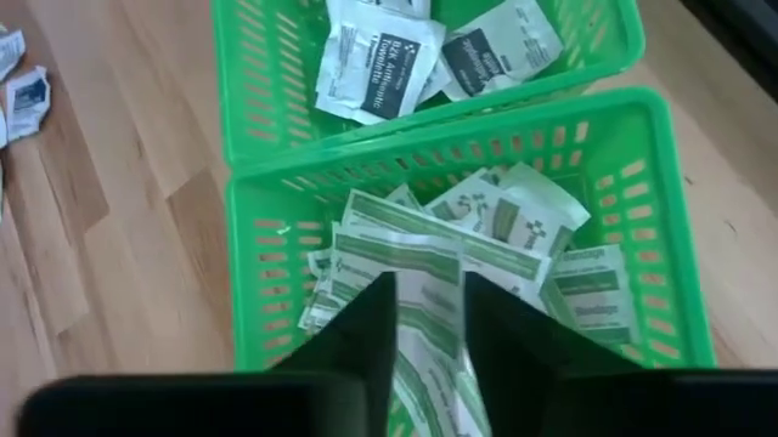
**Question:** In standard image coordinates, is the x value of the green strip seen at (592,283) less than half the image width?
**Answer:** no

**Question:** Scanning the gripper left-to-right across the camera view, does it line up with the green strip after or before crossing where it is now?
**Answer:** after

